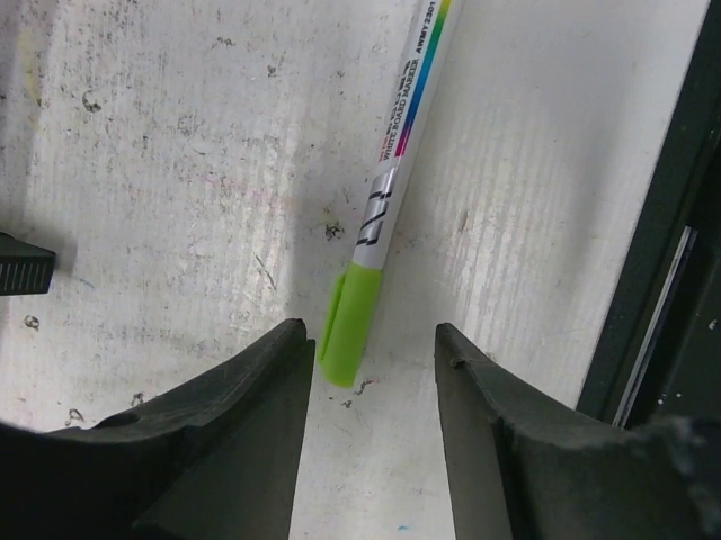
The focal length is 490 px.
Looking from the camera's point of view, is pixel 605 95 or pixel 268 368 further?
pixel 605 95

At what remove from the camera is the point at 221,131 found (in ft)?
0.500

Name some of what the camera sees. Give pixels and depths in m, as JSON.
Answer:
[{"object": "marker cap", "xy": [345, 326], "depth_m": 0.160}]

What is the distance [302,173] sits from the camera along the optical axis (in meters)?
0.155

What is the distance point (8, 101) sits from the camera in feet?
0.500

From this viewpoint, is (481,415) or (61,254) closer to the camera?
(481,415)

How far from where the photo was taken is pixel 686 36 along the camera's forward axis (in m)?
0.141

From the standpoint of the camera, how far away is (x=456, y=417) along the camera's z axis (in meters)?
0.092

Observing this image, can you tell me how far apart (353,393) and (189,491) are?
115 millimetres

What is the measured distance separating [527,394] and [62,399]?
0.167 metres

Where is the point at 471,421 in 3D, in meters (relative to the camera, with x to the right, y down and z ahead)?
(0.017, 0.024, 0.075)

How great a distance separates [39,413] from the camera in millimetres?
180

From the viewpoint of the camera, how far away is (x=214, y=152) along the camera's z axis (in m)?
0.154

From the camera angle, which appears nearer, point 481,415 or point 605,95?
point 481,415

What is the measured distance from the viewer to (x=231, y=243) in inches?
6.36

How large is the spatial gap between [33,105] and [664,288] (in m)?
0.213

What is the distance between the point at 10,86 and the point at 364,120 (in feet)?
0.349

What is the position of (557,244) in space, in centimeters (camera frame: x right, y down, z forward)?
(6.5, -0.8, 15.8)
